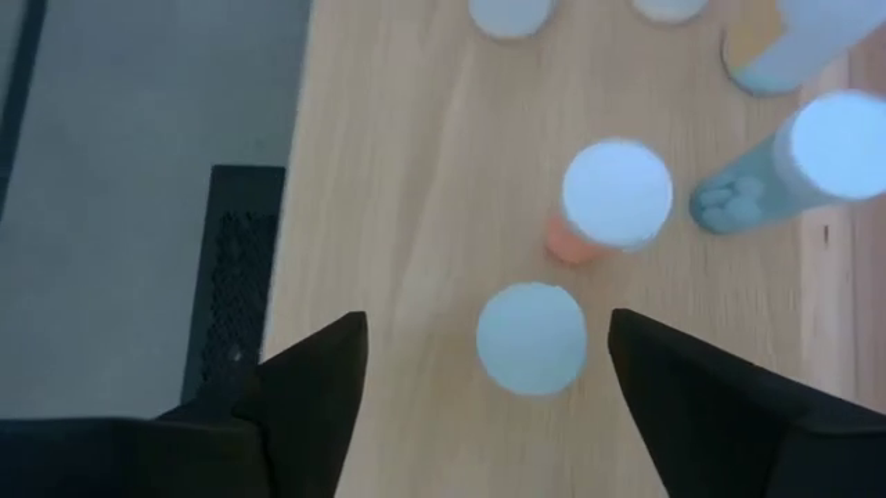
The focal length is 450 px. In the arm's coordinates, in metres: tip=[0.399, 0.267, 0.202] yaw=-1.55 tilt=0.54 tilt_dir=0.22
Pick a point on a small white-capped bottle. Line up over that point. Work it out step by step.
Small white-capped bottle: at (533, 339)
Where the gripper would land: (488, 331)
Gap right in the image ~ 0.011 m
Gap up in the image ~ -0.002 m
Image right, in the arm's axes = (cos(yaw), sin(yaw)) = (cos(-1.55), sin(-1.55)) = (0.021, -1.000)
Image up, in the arm's axes = (-sin(yaw), cos(yaw)) = (1.000, 0.021)
Move = gap right * image right + gap up * image up = 0.011 * (0.021, -1.000) + (-0.002) * (1.000, 0.021) = (-0.002, -0.011) m
New position = tip + move = (0.399, 0.267) + (-0.002, -0.011) = (0.397, 0.256) m
Length of the move = sqrt((-0.002)**2 + (-0.011)**2) = 0.011 m
Lined up before moving (within 0.02 m)? 0.011 < 0.02, so yes
